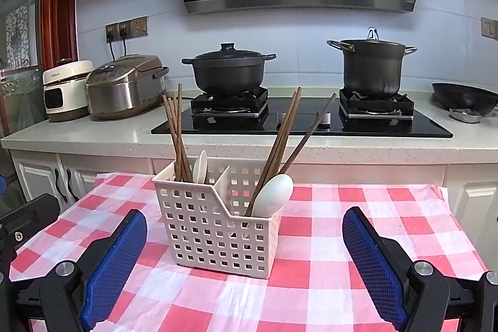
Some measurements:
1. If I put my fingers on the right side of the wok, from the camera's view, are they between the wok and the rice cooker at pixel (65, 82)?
no
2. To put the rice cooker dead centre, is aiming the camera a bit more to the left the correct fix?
yes
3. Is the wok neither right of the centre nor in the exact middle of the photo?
no
